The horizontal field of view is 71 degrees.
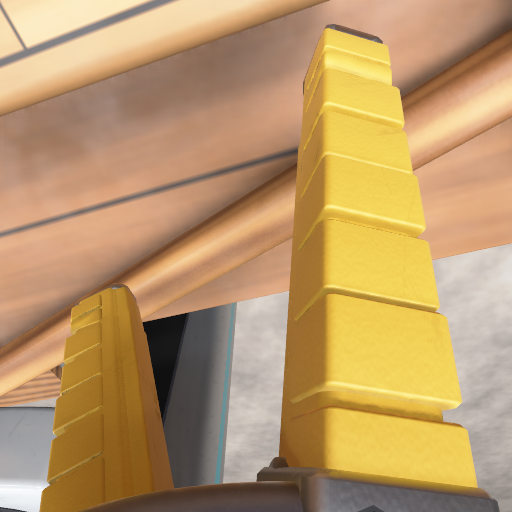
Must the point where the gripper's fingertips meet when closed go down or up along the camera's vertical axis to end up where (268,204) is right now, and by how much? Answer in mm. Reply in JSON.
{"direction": "up", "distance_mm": 28}

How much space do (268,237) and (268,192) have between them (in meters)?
0.024

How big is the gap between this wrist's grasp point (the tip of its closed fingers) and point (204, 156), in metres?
0.091

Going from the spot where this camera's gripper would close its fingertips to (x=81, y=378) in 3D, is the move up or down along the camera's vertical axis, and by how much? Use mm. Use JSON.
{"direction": "down", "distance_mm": 35}

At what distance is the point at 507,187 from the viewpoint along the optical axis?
0.693 ft

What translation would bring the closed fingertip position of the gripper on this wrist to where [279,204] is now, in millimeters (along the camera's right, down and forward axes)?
(6, -28, 45)

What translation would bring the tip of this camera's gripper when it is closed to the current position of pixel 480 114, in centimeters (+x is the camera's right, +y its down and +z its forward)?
(9.3, -6.4, 1.8)

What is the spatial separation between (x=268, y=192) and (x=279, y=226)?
0.062 feet

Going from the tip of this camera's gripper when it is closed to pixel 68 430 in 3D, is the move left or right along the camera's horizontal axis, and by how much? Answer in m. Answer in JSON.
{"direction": "left", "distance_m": 0.054}

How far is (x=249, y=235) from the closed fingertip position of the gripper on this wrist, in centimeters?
5.8

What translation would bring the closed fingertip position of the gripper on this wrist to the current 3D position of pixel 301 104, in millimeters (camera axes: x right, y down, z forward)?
(18, -79, 44)

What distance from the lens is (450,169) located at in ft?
0.673

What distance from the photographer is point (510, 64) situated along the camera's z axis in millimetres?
148

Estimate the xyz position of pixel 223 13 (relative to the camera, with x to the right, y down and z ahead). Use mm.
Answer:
(-10, -76, 114)

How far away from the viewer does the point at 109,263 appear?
0.247 metres

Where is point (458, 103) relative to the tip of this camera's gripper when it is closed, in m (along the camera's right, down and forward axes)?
(0.082, -0.067, 0.015)

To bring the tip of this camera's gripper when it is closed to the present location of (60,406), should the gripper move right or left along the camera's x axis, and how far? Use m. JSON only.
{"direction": "left", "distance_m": 0.060}

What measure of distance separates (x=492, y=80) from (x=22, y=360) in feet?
1.074

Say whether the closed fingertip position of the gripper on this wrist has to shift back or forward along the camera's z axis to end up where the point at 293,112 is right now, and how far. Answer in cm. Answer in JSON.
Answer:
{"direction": "forward", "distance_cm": 4.7}

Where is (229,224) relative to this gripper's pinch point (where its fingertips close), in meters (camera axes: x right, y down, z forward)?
(-0.020, -0.019, 0.056)
